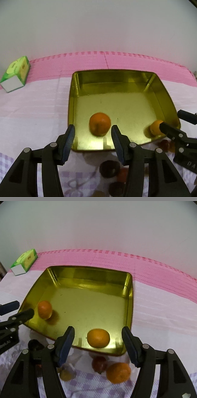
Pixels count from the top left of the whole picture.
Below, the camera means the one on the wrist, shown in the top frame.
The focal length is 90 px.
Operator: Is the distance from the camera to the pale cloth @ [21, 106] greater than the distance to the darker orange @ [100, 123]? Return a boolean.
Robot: True
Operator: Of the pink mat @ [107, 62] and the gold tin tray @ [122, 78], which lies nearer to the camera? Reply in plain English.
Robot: Between the pink mat @ [107, 62] and the gold tin tray @ [122, 78], the one that comes first in depth is the gold tin tray.
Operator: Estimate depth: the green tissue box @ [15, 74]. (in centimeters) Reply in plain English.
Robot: The camera is separated from the green tissue box @ [15, 74] by 19.9 cm.
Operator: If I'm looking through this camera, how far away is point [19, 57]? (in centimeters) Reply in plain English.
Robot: In camera coordinates, point [19, 57] has a depth of 30.0 cm.
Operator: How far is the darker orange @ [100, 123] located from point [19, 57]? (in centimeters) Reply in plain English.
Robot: As the crow flies, the darker orange @ [100, 123] to point [19, 57] is 47.7 cm.
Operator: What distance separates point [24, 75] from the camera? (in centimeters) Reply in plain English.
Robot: From where the picture was taken, point [24, 75] is about 24.7 cm away.
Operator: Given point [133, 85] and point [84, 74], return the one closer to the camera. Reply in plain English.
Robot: In the comparison between point [133, 85] and point [84, 74], the closer to the camera is point [84, 74].
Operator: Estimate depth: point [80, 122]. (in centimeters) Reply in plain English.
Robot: The camera sees point [80, 122] at a depth of 18.8 cm.
